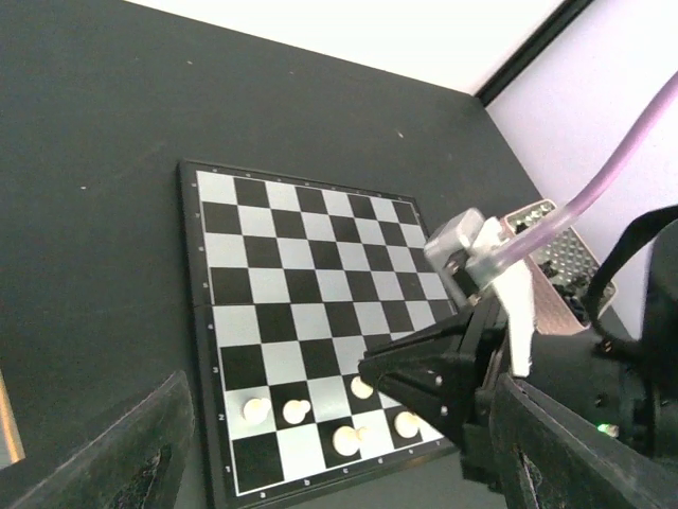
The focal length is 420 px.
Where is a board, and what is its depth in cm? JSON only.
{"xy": [311, 275], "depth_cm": 36.9}
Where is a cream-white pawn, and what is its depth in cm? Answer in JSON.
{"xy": [255, 410], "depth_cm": 28.1}
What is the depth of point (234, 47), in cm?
50.8
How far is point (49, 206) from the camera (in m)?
0.298
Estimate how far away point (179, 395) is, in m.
0.089
